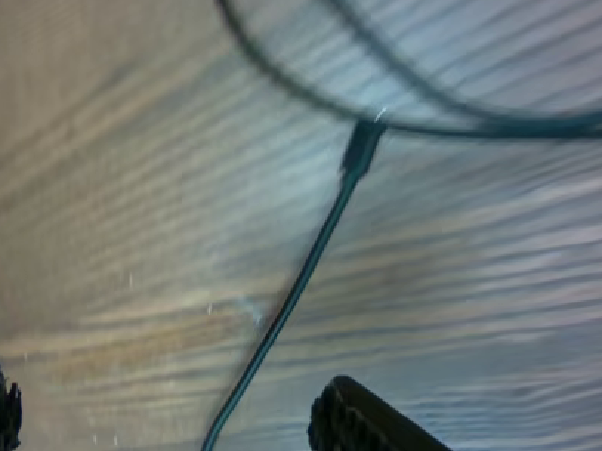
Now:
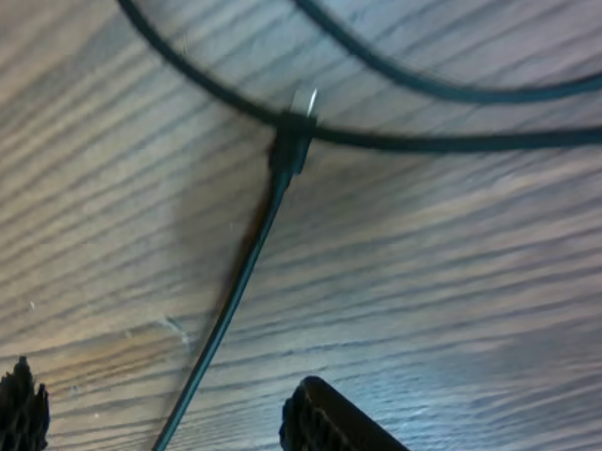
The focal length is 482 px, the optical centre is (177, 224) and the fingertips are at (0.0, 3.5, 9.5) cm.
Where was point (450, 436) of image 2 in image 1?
[491, 424]
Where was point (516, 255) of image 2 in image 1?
[554, 254]
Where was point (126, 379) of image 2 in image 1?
[202, 350]
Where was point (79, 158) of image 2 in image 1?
[185, 160]
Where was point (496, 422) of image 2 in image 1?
[536, 412]
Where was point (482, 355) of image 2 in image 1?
[523, 346]
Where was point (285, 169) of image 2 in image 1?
[354, 166]
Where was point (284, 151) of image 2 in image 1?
[355, 151]
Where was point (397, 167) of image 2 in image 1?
[449, 175]
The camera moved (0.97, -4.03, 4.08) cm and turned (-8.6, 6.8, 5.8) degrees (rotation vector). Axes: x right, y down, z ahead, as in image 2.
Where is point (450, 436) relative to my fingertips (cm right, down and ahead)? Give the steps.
Same point in image 1: (491, 424)
Lens distortion: small
With the camera's turn undone = (491, 424) rotated by (8.6, -6.8, -5.8) degrees = (417, 308)
Shift in y = 308 - 436 = -128 px
Pixels from centre = 308 - 224 = 84 px
Depth = (focal length · move down - pixels from centre · move ahead) / shift = (482 · (-4.03) - 84 · 4.08) / (-128) = (-1942.46 - 342.72) / (-128) = -2285.18 / (-128) = 17.9 cm
Right of the camera ≈ 10.3 cm
Down from the camera ≈ 8.0 cm
From the fingertips = (right, down, depth) - fingertips = (10.3, 8.0, 17.9) - (0.0, 3.5, 9.5) = (10.3, 4.5, 8.4) cm
Would the fingertips close on that exact spot? no
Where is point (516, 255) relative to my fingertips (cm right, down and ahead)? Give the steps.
Same point in image 1: (554, 254)
Lens distortion: small
With the camera's turn undone = (554, 254) rotated by (8.6, -6.8, -5.8) degrees = (469, 149)
Shift in y = 149 - 255 = -106 px
Pixels from centre = 149 - 224 = -75 px
Depth = (focal length · move down - pixels from centre · move ahead) / shift = (482 · (-4.03) - (-75) · 4.08) / (-106) = (-1942.46 - (-306)) / (-106) = -1636.46 / (-106) = 15.4 cm
Right of the camera ≈ 11.0 cm
Down from the camera ≈ 1.0 cm
From the fingertips = (right, down, depth) - fingertips = (11.0, 1.0, 15.4) - (0.0, 3.5, 9.5) = (11.0, -2.5, 5.9) cm
Would the fingertips close on that exact spot? no
